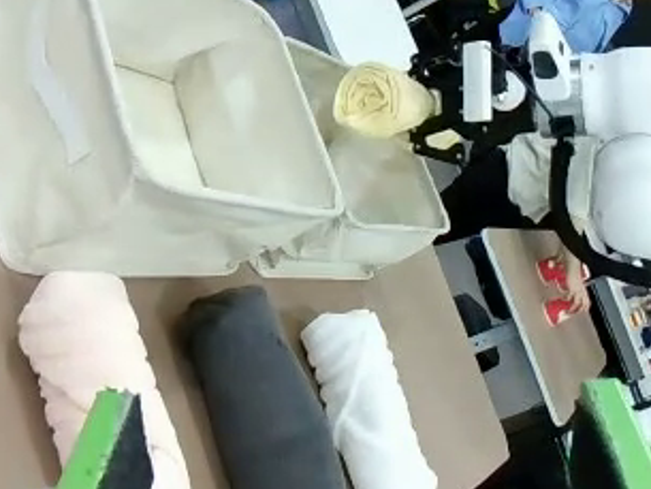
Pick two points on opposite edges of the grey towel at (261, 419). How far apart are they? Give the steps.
True size: about 8.6 cm
Edges: (213, 435), (317, 401)
Size in pixels = sqrt((317 - 213)^2 + (435 - 401)^2) = 109 px
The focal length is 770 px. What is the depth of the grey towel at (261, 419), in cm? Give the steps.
Depth = focal length * true size / size in pixels = 770 * 8.6 / 109 = 60.8 cm
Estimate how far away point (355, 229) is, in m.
0.749
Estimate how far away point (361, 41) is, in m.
1.449
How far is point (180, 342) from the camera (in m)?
0.611
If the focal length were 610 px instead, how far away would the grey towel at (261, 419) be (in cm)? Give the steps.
Depth = focal length * true size / size in pixels = 610 * 8.6 / 109 = 48.1 cm
